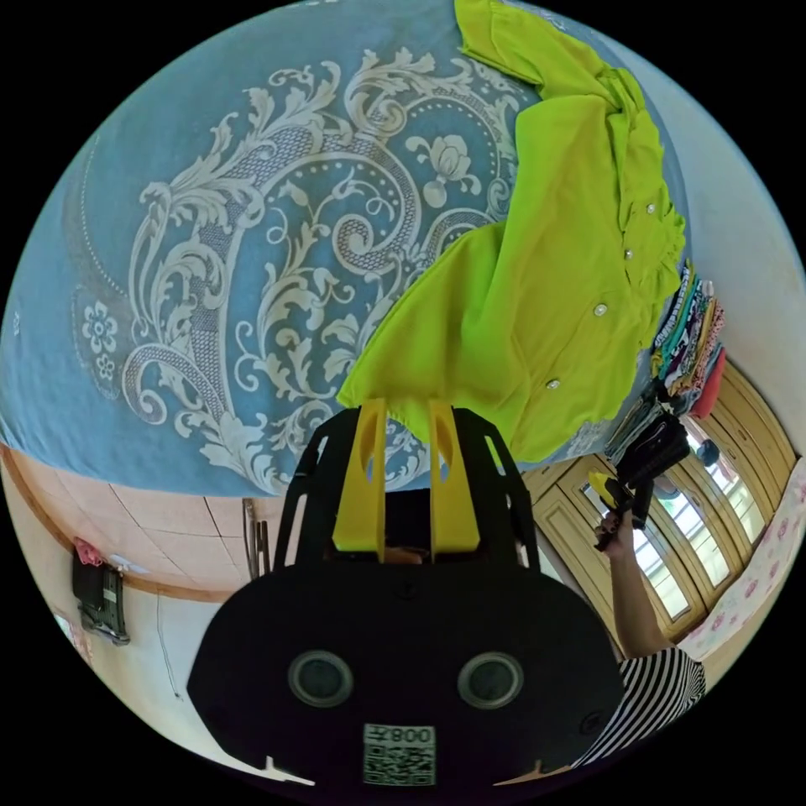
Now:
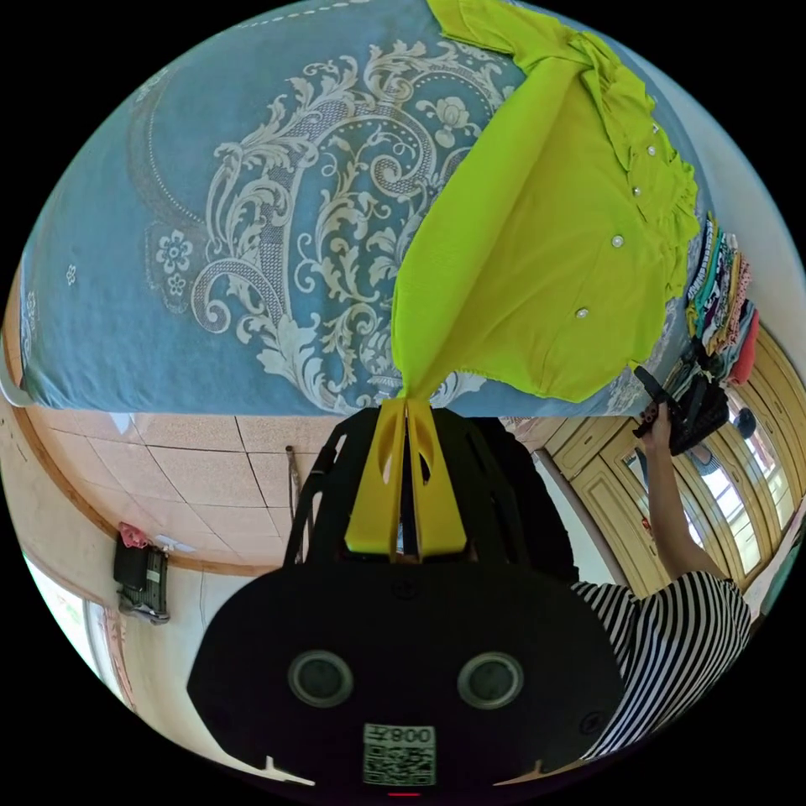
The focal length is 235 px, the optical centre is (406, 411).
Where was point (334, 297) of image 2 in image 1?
[282, 396]
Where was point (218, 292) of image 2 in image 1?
[150, 381]
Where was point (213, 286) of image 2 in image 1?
[144, 374]
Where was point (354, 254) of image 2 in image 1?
[306, 348]
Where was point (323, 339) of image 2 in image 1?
[272, 438]
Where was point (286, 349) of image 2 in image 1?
[231, 445]
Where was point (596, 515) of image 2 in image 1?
[555, 541]
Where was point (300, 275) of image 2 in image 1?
[241, 372]
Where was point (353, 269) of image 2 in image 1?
[304, 365]
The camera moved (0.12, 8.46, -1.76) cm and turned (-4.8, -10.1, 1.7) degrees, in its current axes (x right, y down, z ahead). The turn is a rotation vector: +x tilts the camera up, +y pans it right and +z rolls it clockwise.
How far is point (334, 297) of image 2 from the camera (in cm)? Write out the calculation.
In image 1: (282, 396)
Lens distortion: too large to triangulate
Estimated depth ≈ 20.4 cm
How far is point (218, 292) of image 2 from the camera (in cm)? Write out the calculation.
In image 1: (150, 381)
Lens distortion: too large to triangulate
Estimated depth ≈ 16.4 cm
